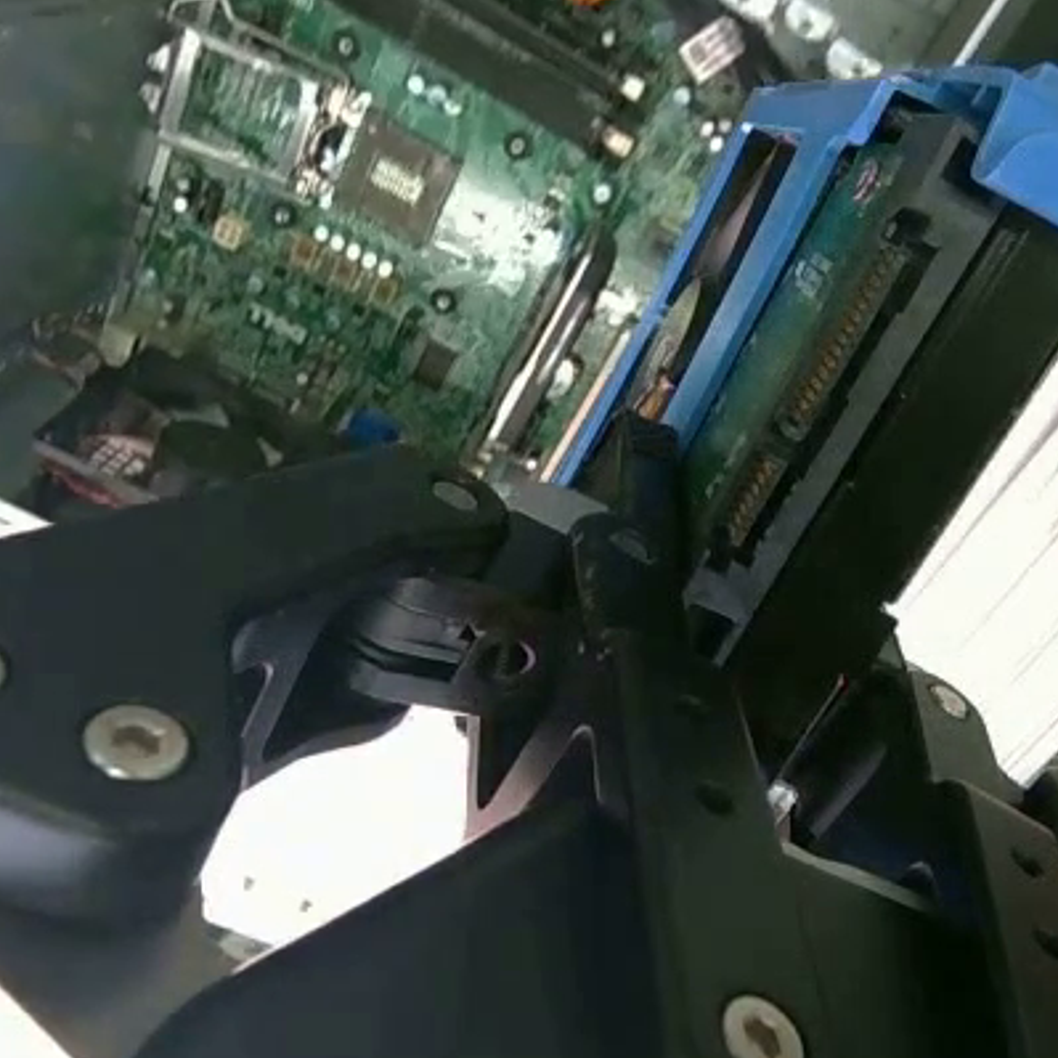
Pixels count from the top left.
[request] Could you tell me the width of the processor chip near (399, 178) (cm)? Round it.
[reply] 4 cm
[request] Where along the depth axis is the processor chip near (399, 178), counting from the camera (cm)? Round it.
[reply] 43 cm
